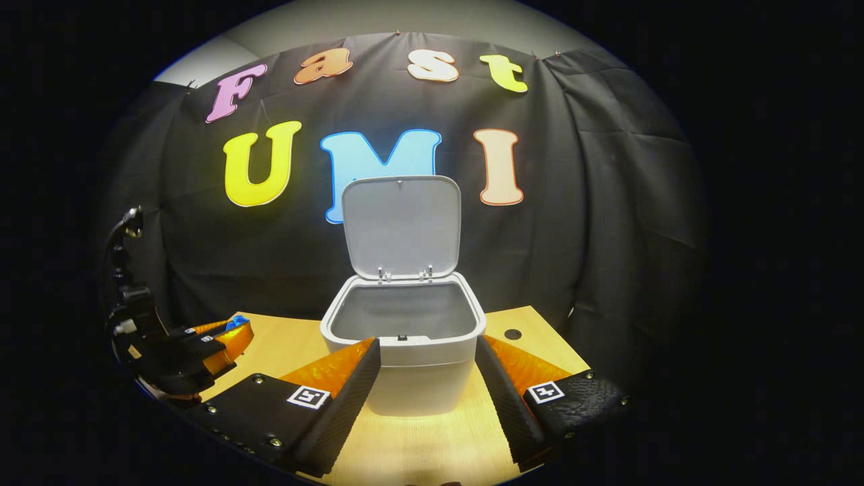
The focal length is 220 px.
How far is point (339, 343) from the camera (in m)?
0.207
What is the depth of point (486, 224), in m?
0.679
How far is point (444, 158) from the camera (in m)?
0.605
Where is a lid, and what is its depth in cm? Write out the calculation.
Pixel: (400, 210)
Endpoints: (344, 228), (460, 226)
Size in the image = sqrt((460 - 344)^2 + (228 - 226)^2) = 116 px
Actual size ≈ 20.2 cm
Distance from the camera = focal length * actual size / size in the image = 220 * 20.2 / 116 = 38.3 cm
